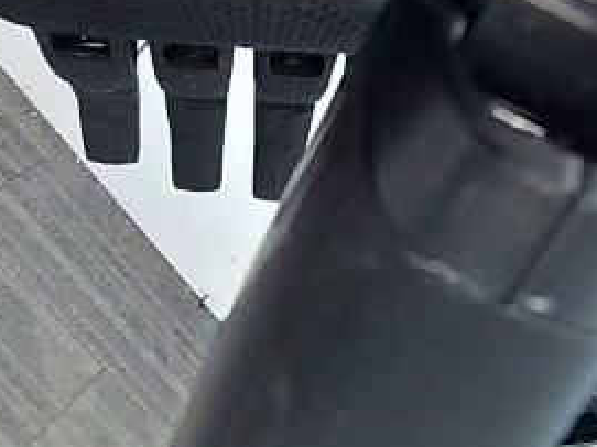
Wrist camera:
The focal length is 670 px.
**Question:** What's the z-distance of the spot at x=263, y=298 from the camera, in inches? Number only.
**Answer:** 2.7

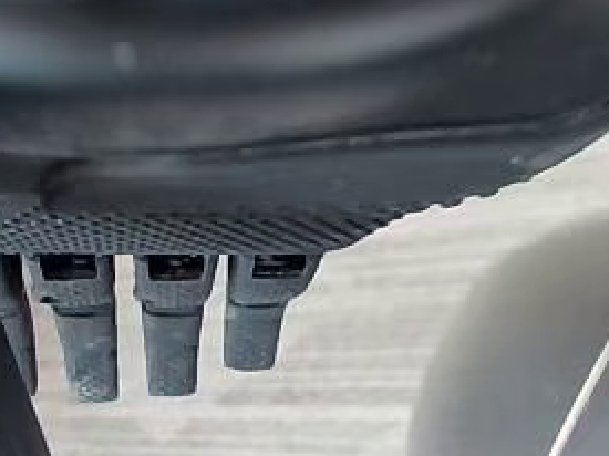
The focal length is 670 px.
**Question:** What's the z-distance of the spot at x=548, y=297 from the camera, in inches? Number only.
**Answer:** 6.6

